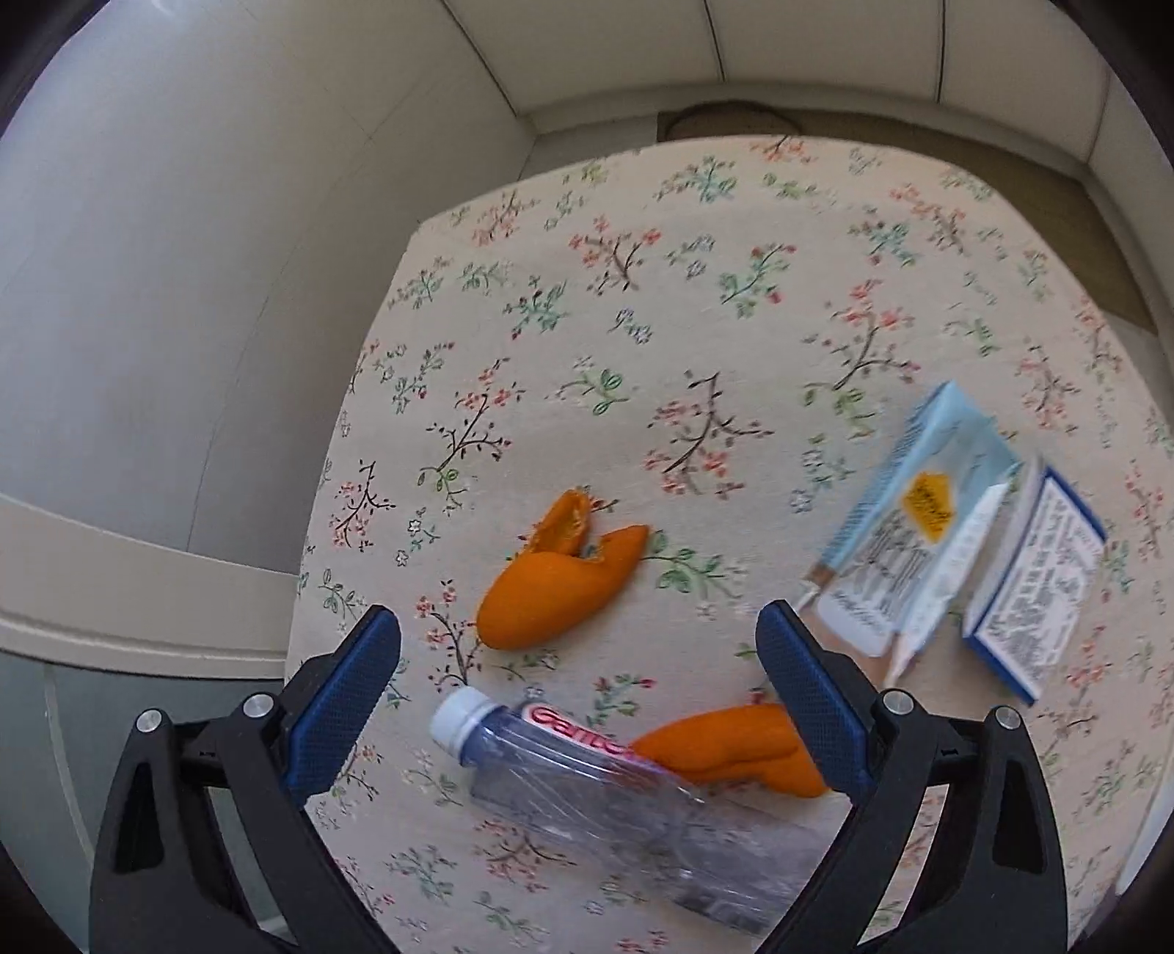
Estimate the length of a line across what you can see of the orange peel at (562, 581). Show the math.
Actual span ≈ 4.1 cm
Edge pixels: (521, 551), (601, 611)
Span in the image = √((601 - 521)² + (611 - 551)²) = 100 px
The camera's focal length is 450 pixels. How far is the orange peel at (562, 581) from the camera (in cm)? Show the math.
Depth = focal length × actual span / span in the image = 450 × 4.1 / 100 = 18.4 cm
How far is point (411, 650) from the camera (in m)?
0.212
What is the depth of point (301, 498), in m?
0.396
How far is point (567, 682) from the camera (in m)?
0.184
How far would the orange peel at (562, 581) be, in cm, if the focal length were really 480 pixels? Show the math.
Depth = focal length × actual span / span in the image = 480 × 4.1 / 100 = 19.7 cm
